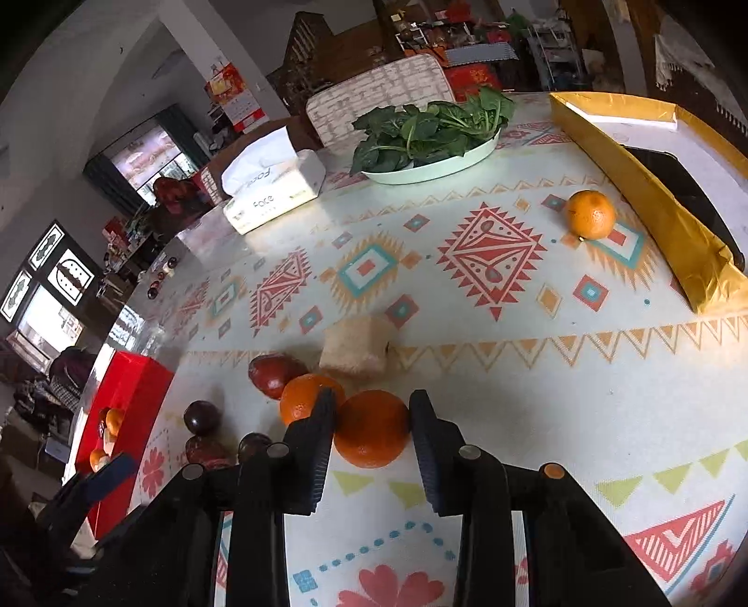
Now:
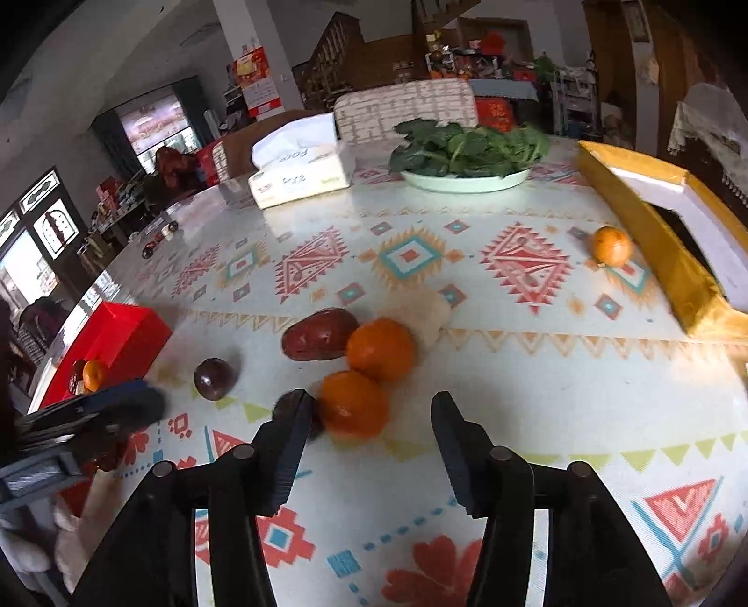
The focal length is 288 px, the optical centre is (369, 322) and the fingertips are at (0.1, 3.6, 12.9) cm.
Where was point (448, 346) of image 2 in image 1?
[396, 369]
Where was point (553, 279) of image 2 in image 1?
[521, 268]
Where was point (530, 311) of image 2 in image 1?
[490, 315]
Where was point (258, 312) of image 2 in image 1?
[237, 347]
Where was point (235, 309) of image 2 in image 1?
[220, 347]
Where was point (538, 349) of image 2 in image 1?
[497, 364]
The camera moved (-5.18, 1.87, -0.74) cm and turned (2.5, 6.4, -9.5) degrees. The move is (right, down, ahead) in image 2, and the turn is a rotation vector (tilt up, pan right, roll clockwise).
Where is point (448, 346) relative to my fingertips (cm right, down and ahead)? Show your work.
Same point in image 1: (396, 369)
Lens distortion: small
With the camera's turn undone = (396, 369) rotated by (-2.5, -6.4, 9.5) degrees = (355, 383)
Parallax in x = 355 − 448 = -93 px
Pixels from centre = 355 − 369 = -14 px
Depth = (focal length × move right − pixels from centre × move ahead) / parallax = (288 × (-5.18) − (-14) × (-0.74)) / (-93) = (-1491.84 − 10.36) / (-93) = -1502.2 / (-93) = 16.2 cm
Right of the camera = (x − centre x) × depth / focal length = (448 − 369) × 16.2 / 288 = 4.4 cm
Down from the camera = (y − centre y) × depth / focal length = (346 − 322) × 16.2 / 288 = 1.3 cm
Offset = (right, down, depth) − fingertips = (4.4, 1.3, 16.2) − (0.1, 3.6, 12.9) = (4.3, -2.3, 3.3) cm
Is that point where the fingertips would close? no
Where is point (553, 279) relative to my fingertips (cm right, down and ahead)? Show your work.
Same point in image 1: (521, 268)
Lens distortion: too large to triangulate
Estimated depth ≈ 16.9 cm
Right of the camera ≈ 12.8 cm
Down from the camera ≈ -3.0 cm
Offset = (right, down, depth) − fingertips = (12.8, -3.0, 16.9) − (0.1, 3.6, 12.9) = (12.7, -6.6, 4.0) cm
Is that point where the fingertips would close? no
